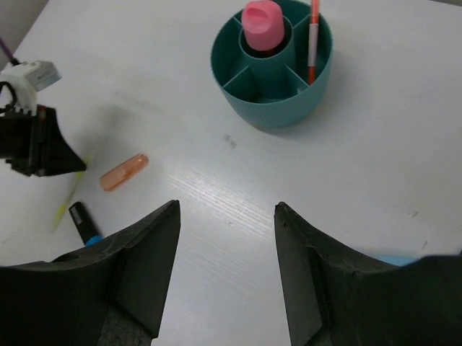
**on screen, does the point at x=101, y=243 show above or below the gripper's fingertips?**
below

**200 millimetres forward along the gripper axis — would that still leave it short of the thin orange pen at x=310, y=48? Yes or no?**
yes

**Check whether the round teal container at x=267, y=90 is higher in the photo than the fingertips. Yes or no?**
yes

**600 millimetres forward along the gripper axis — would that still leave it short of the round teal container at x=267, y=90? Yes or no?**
no

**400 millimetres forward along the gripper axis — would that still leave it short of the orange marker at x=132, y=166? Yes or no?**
no

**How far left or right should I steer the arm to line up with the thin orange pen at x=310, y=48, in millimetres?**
right: 93 millimetres

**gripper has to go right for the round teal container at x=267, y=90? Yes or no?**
yes

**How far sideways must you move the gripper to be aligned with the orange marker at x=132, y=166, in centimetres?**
left: 16.2 centimetres

